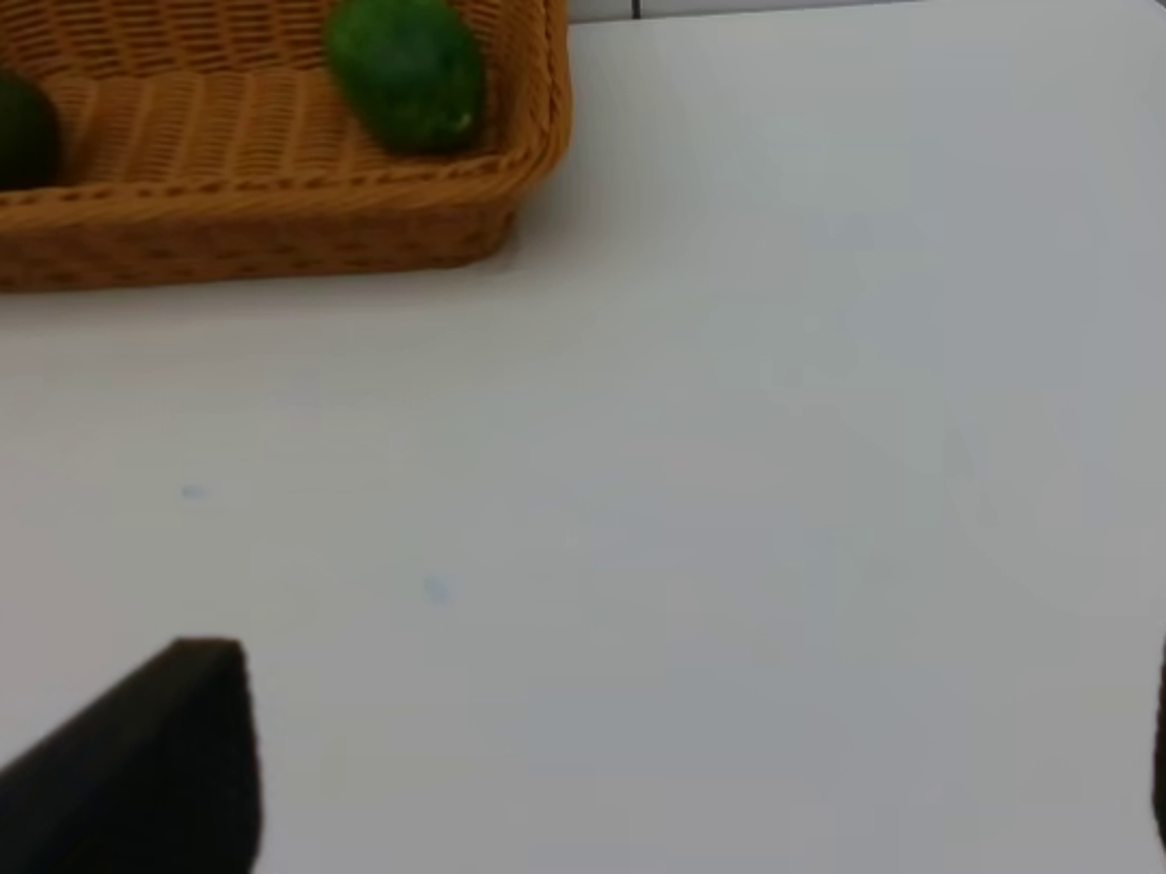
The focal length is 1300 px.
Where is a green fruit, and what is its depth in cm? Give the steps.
Pixel: (409, 63)
Opposite edges: (329, 68), (485, 68)
Size in the image = 485 - 329 = 156 px
Physical size: about 6.7 cm
Distance = focal length * physical size / size in the image = 1300 * 6.7 / 156 = 55.8 cm
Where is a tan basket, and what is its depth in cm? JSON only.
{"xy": [258, 234], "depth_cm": 51.4}
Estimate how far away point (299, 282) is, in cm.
54.5
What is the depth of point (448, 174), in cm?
50.6
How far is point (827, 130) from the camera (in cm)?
61.2
